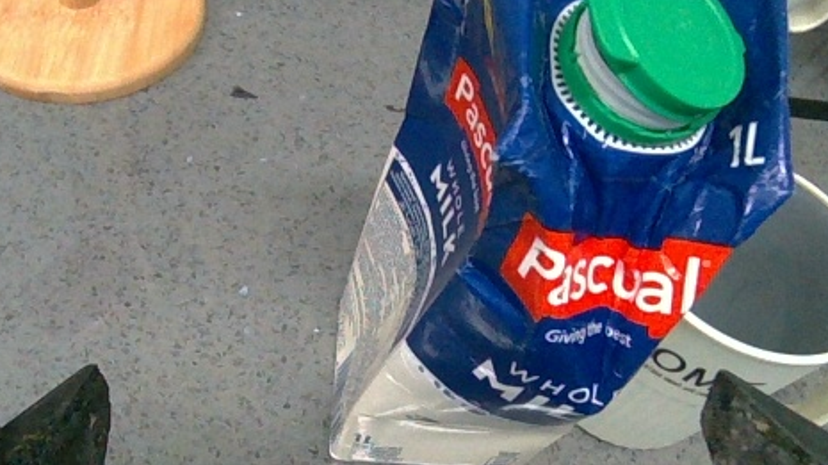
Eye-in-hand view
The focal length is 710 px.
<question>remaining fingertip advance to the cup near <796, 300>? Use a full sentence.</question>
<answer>To be level with the cup near <796, 300>, the gripper must still advance 13.2 cm.</answer>
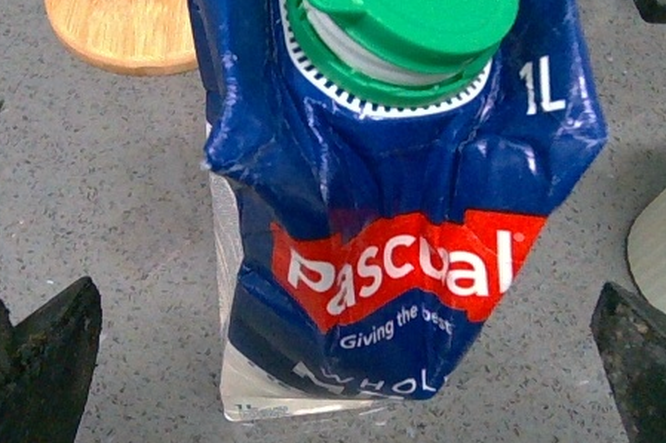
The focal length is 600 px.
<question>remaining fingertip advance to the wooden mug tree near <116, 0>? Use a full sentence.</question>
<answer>To be level with the wooden mug tree near <116, 0>, the gripper must still advance 27.1 cm.</answer>
